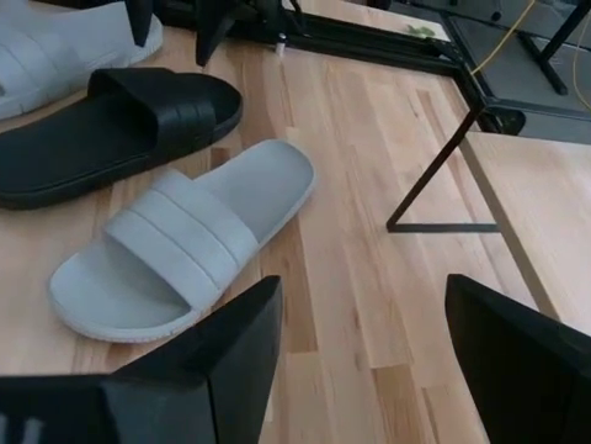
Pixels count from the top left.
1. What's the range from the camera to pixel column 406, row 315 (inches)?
~15 in.
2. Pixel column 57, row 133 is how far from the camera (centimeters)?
~37 cm.
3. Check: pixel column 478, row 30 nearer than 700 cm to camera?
Yes.
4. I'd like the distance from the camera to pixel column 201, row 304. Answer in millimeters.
~313 mm.
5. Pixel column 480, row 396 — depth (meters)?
~0.08 m.
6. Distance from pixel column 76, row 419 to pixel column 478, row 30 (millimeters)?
~3606 mm.
